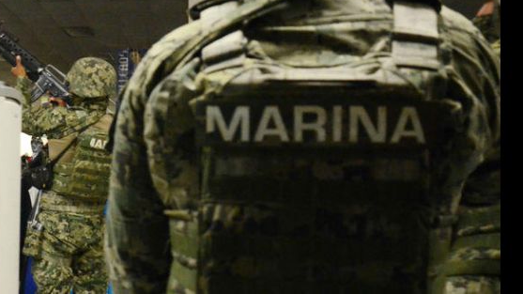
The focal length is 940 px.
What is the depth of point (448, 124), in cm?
261.6
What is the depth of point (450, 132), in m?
2.629
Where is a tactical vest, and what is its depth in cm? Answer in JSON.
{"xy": [86, 166], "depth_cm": 476.6}
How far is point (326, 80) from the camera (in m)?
2.588
